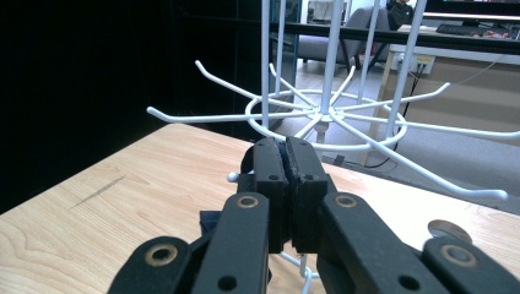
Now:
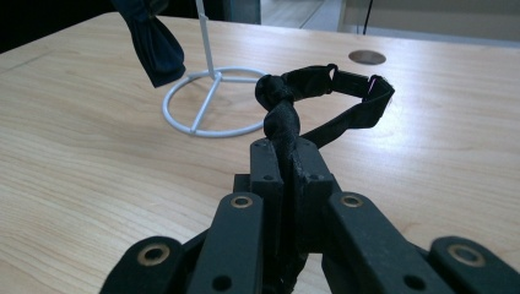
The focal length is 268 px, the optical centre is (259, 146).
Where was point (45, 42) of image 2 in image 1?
[116, 161]
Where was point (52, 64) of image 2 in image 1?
[123, 197]
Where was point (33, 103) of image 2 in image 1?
[107, 263]
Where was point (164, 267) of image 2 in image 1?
on the gripper
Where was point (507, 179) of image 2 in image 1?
out of view
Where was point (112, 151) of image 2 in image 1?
out of view
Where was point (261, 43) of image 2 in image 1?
hidden
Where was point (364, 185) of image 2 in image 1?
out of view
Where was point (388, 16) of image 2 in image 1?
[422, 114]
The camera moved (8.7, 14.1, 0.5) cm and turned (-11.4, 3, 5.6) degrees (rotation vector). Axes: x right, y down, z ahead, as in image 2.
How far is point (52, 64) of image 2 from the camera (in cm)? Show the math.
Same point in image 1: (123, 197)
Lens distortion: small
With the camera's turn undone = (123, 197) rotated by (11.4, -3, -5.6) degrees = (111, 158)
Shift in y = 158 - 64 = 94 px
Pixels from centre = 158 - 146 = 12 px
Depth = (focal length * move down - pixels from centre * move ahead) / shift = (268 * 14.1 - 12 * 0.5) / 94 = (3778.8 - 6) / 94 = 3772.8 / 94 = 40.1 cm
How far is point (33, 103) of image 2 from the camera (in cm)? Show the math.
Same point in image 1: (107, 263)
Lens distortion: small
With the camera's turn undone = (107, 263) rotated by (11.4, -3, -5.6) degrees = (109, 220)
Shift in y = 220 - 103 = 117 px
Pixels from centre = 220 - 146 = 74 px
Depth = (focal length * move down - pixels from centre * move ahead) / shift = (268 * 14.1 - 74 * 0.5) / 117 = (3778.8 - 37) / 117 = 3741.8 / 117 = 32.0 cm
